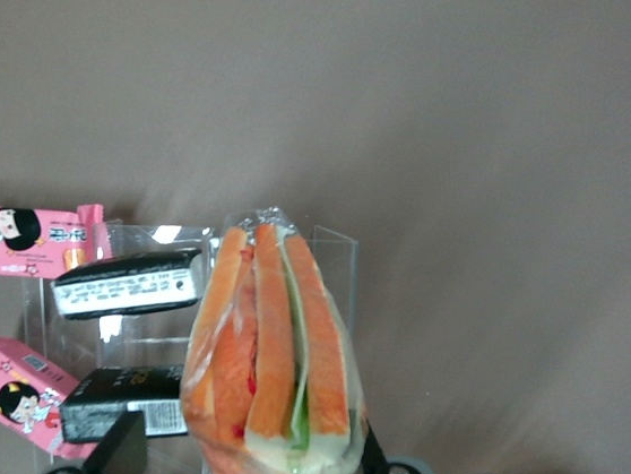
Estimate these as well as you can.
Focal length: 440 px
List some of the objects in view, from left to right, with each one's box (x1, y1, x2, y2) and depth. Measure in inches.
black snack package: [52, 249, 204, 320], 9.1 in
black snack package: [60, 365, 187, 443], 9.4 in

